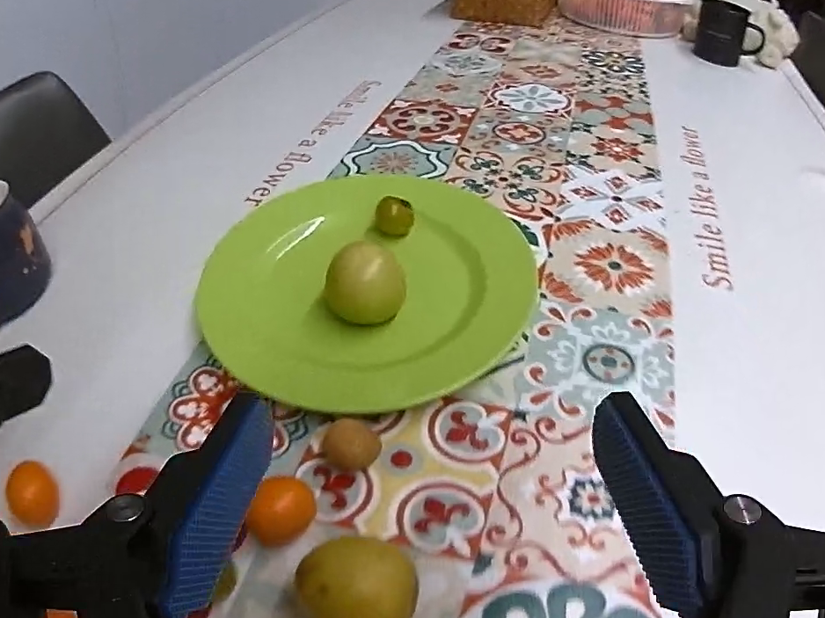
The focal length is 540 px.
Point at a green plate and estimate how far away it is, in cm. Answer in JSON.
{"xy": [470, 270], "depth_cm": 36.0}
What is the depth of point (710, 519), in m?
0.07
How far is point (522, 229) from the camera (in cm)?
40.8
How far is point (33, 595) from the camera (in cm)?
5.3
